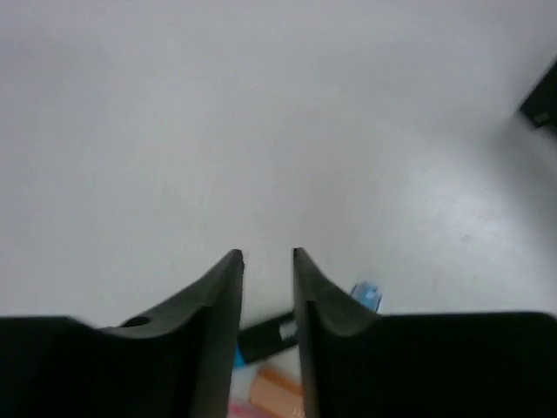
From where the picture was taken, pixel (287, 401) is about 241 millimeters away.
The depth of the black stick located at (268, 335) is 252 millimeters.
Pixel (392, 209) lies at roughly 255 millimeters from the camera.
